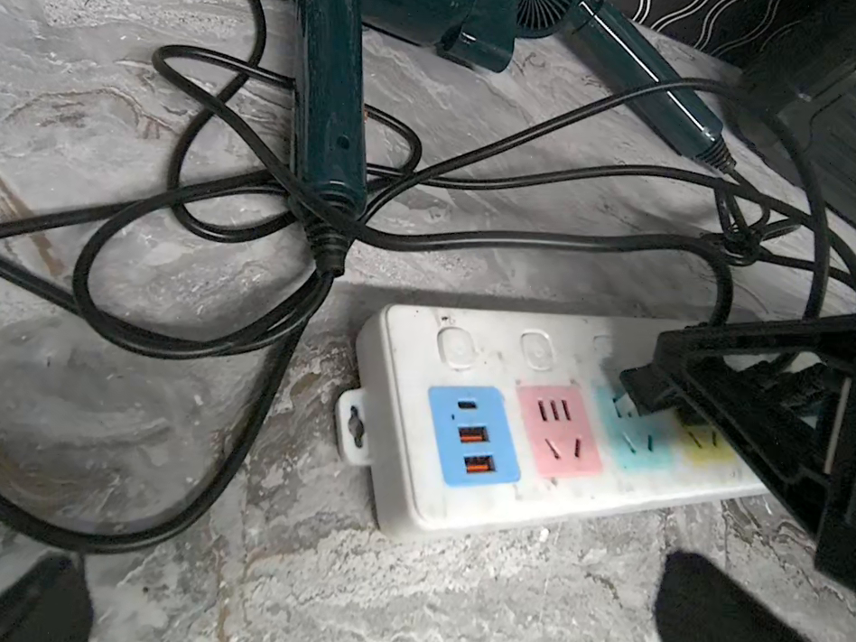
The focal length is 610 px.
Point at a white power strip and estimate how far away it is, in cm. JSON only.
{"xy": [489, 419], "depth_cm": 23.0}
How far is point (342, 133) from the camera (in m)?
0.253
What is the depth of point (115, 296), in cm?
22.2
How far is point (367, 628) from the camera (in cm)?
20.5
